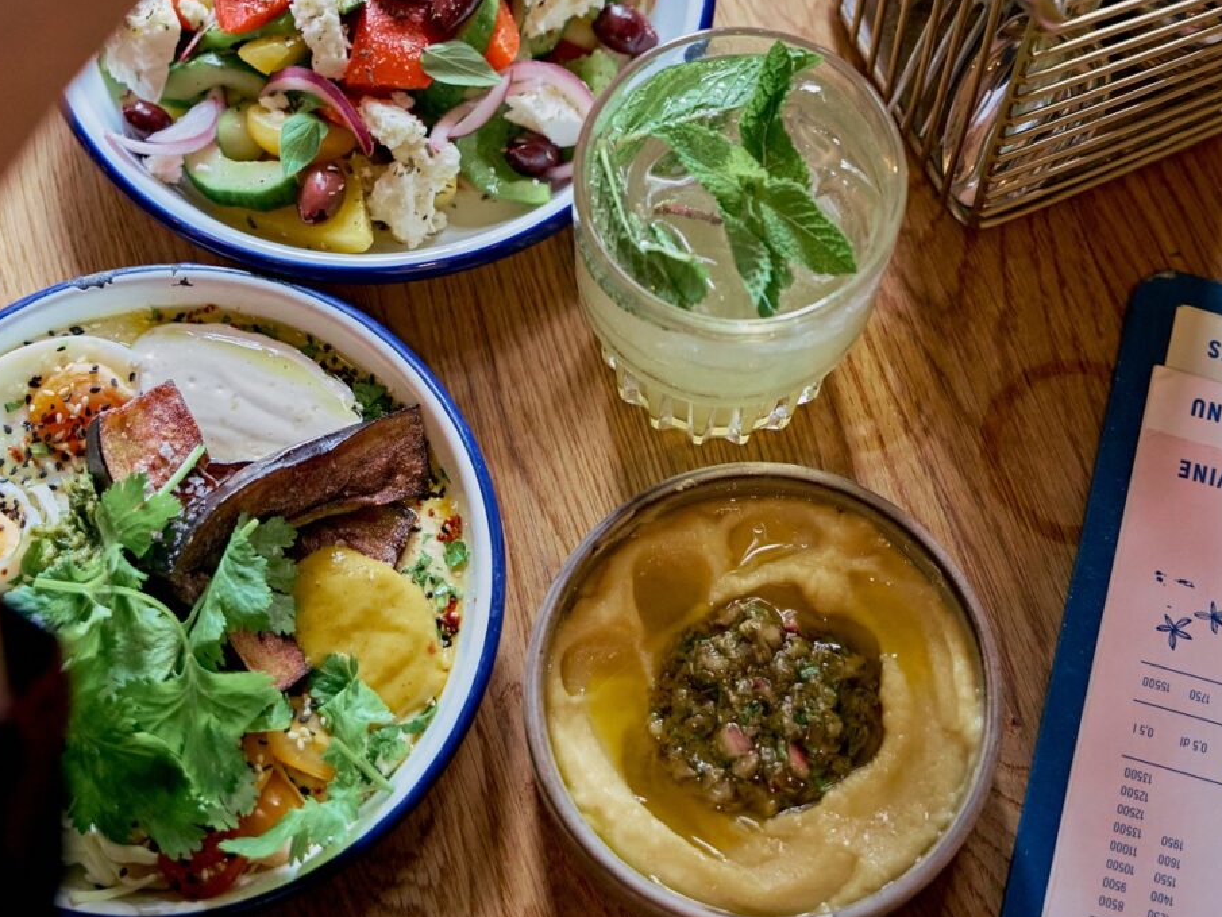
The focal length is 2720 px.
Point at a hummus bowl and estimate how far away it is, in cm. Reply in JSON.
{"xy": [822, 673], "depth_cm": 62.3}
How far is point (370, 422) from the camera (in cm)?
65.8
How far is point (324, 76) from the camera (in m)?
0.73
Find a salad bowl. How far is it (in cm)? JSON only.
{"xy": [473, 208], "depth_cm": 72.2}
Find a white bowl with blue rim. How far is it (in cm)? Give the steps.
Pixel: (442, 451)
Edges: (184, 264), (428, 790)
Size in pixels = √((428 − 184)² + (790 − 264)²) = 580 px
Actual size ≈ 14.3 cm
Depth = focal length × actual size / size in pixels = 2720 × 14.3 / 580 = 67.1 cm
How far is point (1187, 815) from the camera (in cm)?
64.0
